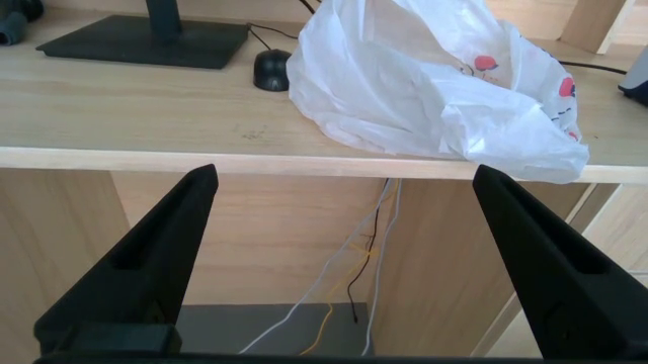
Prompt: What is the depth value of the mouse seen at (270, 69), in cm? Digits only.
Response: 35.8

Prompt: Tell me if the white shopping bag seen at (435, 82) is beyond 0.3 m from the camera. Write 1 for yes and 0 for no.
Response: 0

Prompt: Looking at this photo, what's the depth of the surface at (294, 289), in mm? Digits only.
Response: 1033

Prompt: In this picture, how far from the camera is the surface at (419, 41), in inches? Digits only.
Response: 17.0

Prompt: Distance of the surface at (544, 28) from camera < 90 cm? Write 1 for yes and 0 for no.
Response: 1

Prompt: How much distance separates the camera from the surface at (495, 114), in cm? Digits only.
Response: 18.6

